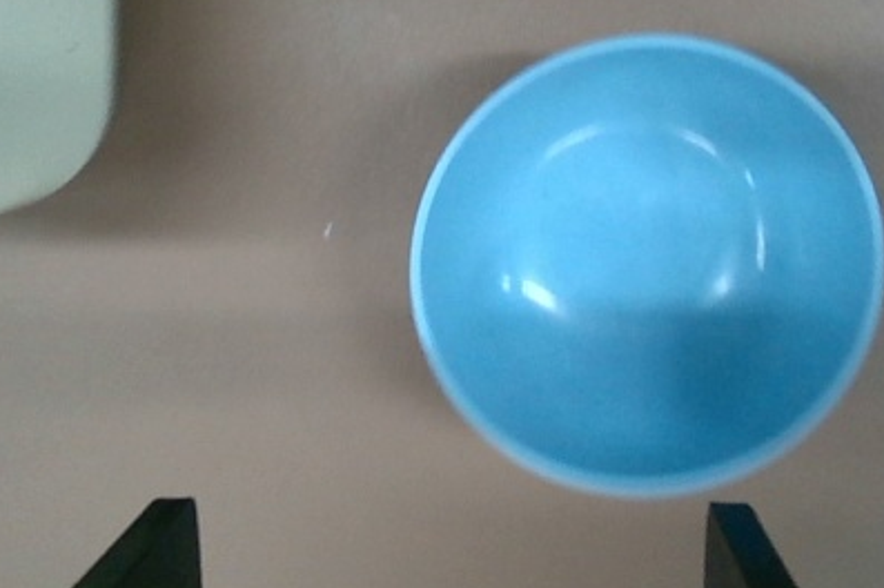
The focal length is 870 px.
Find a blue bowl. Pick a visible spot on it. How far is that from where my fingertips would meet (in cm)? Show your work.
Where the fingertips would meet: pixel (451, 554), depth ≈ 16.4 cm
Blue bowl: pixel (649, 246), depth ≈ 26.9 cm
Forward = object depth - fingertip depth = 26.9 - 16.4 = 10.5 cm
Right of the fingertips ≈ 5.5 cm
Down from the fingertips ≈ -5.7 cm
Straight-line distance = sqrt(forward^2 + right^2 + down^2) = sqrt(10.5^2 + 5.5^2 + (-5.7)^2) = 13.2 cm
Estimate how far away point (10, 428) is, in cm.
29.2
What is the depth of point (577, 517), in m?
0.29
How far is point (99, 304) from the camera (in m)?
0.28
